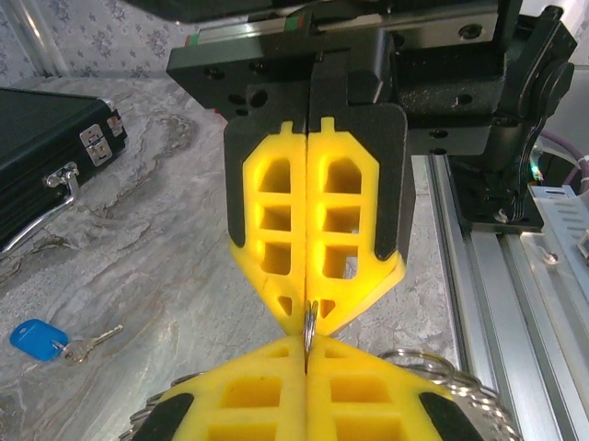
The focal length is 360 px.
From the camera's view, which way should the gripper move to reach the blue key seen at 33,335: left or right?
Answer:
Left
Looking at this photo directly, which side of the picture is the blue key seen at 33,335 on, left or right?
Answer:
Left
